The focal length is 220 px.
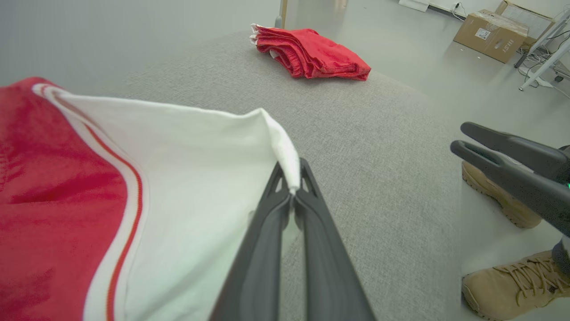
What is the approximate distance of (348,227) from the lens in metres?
0.194

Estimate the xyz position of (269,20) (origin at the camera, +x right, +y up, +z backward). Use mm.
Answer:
(-68, 596, -959)

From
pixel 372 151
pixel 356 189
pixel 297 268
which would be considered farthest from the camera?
pixel 372 151

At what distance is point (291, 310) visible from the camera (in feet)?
0.466

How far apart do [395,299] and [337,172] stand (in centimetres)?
12.1

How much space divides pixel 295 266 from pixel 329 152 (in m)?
0.133

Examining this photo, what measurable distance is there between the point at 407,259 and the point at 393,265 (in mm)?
18

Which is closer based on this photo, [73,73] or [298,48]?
[298,48]

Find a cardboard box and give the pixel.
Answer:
(492, 35)

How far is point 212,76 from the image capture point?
31.6 centimetres

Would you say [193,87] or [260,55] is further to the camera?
[260,55]

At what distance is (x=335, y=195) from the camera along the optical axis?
213 millimetres

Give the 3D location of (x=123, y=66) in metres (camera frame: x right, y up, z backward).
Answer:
(-0.416, 0.225, -0.543)

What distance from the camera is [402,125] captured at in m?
0.333

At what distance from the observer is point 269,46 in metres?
0.357

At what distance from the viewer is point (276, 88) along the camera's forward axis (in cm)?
32.2

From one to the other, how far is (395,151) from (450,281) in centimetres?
15.3

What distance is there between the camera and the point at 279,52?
0.349 metres
